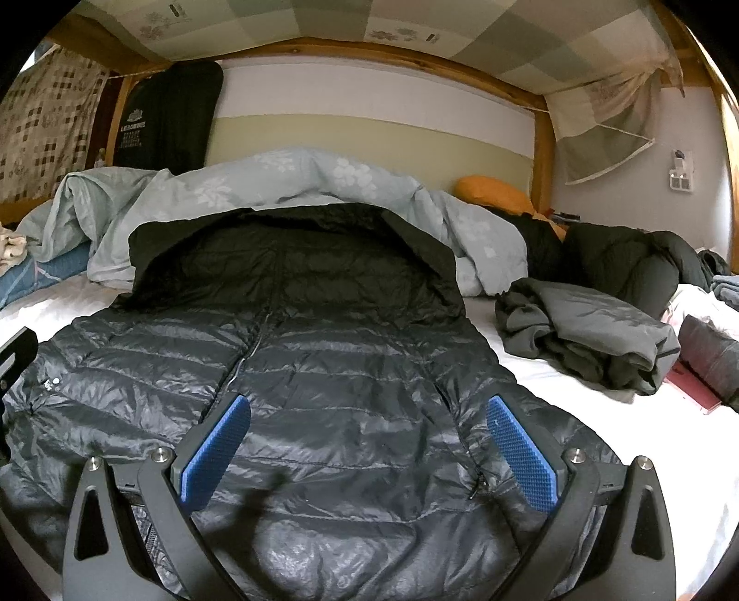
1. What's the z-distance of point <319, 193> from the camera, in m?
0.656 m or so.
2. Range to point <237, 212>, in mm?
I'd estimate 423 mm.
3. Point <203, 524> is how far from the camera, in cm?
Depth: 8.9 cm.
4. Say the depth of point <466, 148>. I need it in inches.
Depth: 40.7 in.
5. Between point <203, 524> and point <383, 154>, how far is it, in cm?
They're about 117.6 cm apart.
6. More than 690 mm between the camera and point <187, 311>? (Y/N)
N
